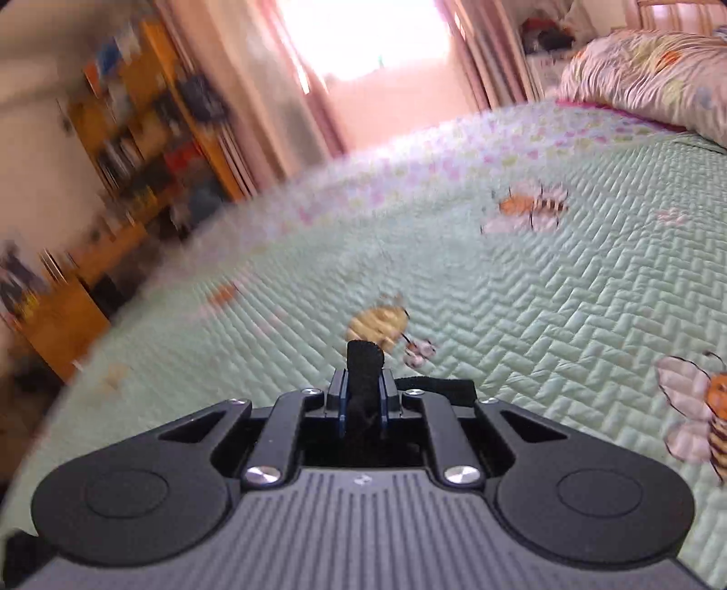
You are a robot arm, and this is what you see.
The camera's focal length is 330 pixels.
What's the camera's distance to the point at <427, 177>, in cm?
74.1 centimeters
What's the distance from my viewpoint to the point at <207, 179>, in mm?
1937 millimeters
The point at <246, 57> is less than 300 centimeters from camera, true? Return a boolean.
true
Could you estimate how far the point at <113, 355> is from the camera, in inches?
26.8 inches
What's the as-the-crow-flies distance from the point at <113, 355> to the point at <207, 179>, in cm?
159.1 centimeters
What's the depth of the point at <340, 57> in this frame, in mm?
1769 millimeters
